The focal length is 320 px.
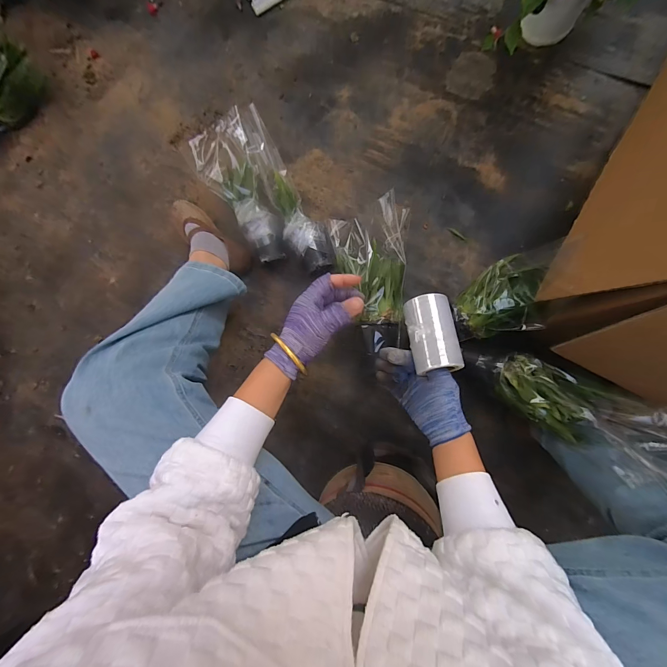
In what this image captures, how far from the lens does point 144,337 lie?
19.00 inches

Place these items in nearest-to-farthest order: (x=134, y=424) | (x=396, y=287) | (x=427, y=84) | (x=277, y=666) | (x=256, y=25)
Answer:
(x=277, y=666) → (x=134, y=424) → (x=396, y=287) → (x=427, y=84) → (x=256, y=25)

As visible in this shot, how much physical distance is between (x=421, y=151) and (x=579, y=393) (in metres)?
0.59

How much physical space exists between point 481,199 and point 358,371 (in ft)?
1.50

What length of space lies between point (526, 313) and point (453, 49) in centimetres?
63.9

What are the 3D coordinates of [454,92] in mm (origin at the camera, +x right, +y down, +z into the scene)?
(273, -542, 715)

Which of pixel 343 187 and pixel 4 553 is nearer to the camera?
pixel 343 187

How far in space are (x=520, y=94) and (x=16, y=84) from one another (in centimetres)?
123.8

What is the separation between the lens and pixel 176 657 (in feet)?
0.55

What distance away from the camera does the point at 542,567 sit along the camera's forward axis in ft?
0.98

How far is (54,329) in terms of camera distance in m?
0.85

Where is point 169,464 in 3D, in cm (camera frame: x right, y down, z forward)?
(-17.0, 13.6, 32.9)

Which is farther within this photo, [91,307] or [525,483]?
[91,307]

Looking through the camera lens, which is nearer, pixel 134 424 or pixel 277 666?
pixel 277 666

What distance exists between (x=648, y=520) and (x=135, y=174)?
1198 millimetres

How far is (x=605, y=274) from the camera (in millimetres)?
365

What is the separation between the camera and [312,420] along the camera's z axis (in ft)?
2.34

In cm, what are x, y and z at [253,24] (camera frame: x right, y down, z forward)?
(-20.6, -79.6, 81.9)

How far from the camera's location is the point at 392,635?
0.724 ft

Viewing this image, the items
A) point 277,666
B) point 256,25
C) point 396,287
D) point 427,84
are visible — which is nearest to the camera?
point 277,666

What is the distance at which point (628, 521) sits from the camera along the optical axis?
0.36 metres

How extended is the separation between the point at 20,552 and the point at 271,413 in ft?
3.38

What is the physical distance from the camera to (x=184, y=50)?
86.2cm
